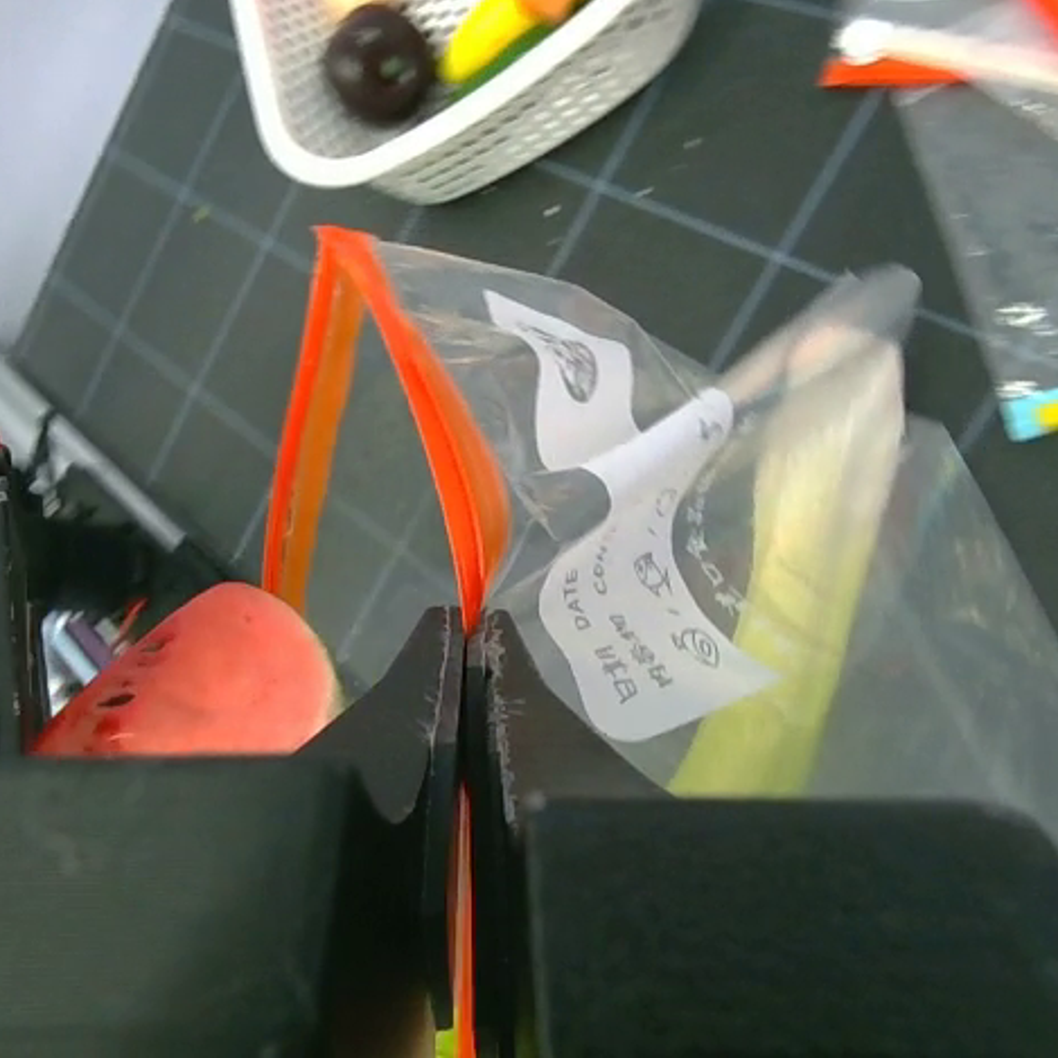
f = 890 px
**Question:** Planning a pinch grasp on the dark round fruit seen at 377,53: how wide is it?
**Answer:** 5.8 cm

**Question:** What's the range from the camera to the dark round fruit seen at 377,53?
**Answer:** 45.9 cm

